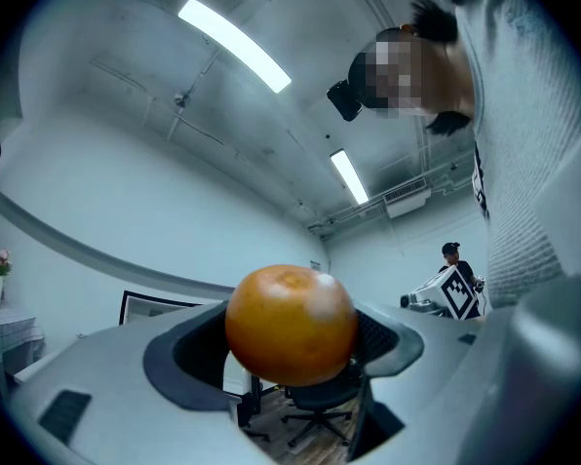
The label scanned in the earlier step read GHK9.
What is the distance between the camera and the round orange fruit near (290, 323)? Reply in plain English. From where the picture was taken, the round orange fruit near (290, 323) is about 0.07 m away.
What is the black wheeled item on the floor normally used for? Sitting on
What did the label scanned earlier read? GHK9
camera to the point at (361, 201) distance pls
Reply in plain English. Seen from the camera, the point at (361, 201) lies at a depth of 2.37 m.
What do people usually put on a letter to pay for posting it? A postage stamp
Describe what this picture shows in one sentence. A gripper holds a round orange fruit in a pale-walled room with ceiling lights, with a person leaning in at the right and another person in the background.
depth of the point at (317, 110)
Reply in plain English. The z-distance from the camera to the point at (317, 110) is 1.59 m.
